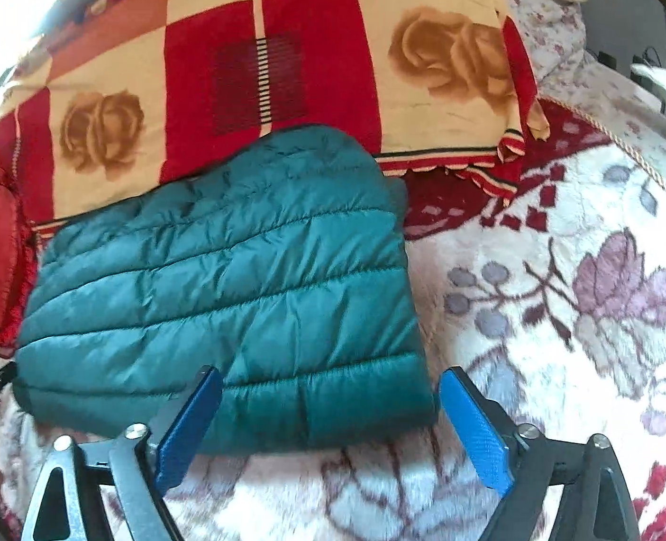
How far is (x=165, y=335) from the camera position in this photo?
14.8 cm

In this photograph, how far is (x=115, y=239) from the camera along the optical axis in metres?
0.20

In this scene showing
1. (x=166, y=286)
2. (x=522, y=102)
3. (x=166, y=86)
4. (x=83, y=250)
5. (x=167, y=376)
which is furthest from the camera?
(x=166, y=86)

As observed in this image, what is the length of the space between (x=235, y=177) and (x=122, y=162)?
252 mm

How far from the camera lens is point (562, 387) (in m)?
0.14

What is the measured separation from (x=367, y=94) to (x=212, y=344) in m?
0.32

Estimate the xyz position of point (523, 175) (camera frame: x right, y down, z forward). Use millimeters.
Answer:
(213, -110, 266)

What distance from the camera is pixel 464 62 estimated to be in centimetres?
27.6

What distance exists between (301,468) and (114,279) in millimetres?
180

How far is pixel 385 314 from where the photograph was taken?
0.14 metres

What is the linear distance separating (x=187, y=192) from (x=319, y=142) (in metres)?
0.13

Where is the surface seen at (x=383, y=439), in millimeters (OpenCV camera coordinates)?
(29, 95, 144)

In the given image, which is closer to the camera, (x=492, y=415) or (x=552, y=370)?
(x=492, y=415)

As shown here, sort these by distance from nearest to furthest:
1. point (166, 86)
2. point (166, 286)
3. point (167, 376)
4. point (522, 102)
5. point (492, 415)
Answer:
point (492, 415), point (167, 376), point (166, 286), point (522, 102), point (166, 86)

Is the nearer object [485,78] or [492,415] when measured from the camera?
[492,415]

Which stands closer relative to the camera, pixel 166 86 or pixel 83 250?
pixel 83 250

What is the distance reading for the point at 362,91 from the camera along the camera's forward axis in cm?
30.9

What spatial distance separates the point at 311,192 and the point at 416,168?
0.19m

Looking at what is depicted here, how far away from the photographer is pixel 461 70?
281mm

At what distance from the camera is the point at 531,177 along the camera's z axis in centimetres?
25.8

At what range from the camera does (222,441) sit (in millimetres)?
129

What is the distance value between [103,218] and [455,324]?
0.35 meters

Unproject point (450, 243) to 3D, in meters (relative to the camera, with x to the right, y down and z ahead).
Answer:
(0.108, -0.026, 0.254)
